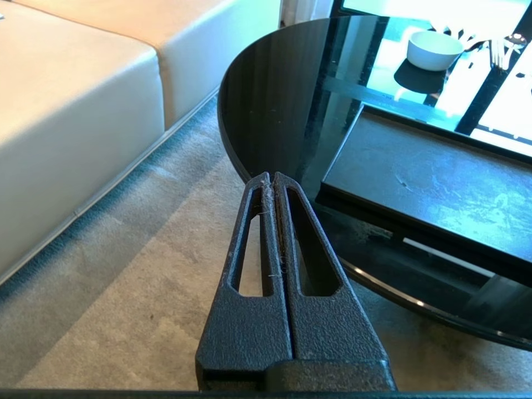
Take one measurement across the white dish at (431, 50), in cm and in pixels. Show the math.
Real span ~ 10.7 cm
Opposite edges: (408, 43), (456, 59)
Span in the image = sqrt((456 - 408)**2 + (59 - 43)**2) = 51 px
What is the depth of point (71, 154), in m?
0.768
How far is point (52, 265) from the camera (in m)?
0.929
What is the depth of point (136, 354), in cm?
78.7
